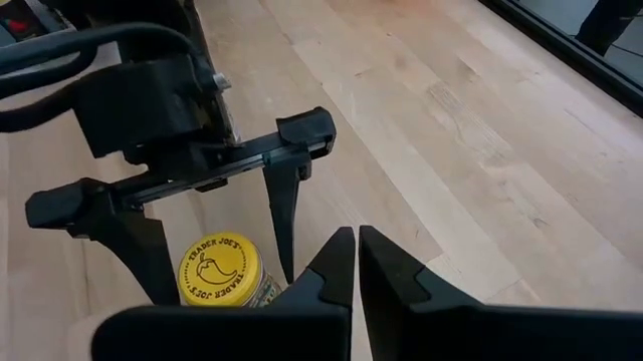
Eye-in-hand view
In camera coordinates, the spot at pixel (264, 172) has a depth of 19.1 cm.
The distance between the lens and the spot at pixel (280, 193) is 19.7 cm.
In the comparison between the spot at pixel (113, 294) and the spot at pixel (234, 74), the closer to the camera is the spot at pixel (113, 294).
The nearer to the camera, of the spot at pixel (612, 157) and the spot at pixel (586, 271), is the spot at pixel (586, 271).
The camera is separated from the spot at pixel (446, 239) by 30.7 cm.
